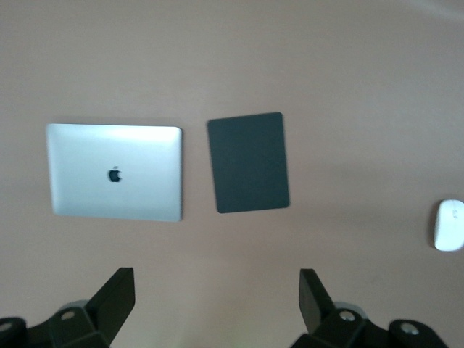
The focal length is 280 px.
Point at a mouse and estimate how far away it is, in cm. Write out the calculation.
Location: (449, 225)
Endpoints: (448, 199), (448, 251)
Size in the image = 251 - 199 = 52 px
Physical size ≈ 11.2 cm
Depth = focal length × physical size / size in the image = 280 × 11.2 / 52 = 60.3 cm
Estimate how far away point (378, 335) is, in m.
0.101
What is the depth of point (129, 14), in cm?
58.5
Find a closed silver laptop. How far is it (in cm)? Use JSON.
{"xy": [114, 171], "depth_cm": 63.2}
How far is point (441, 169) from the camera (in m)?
0.589
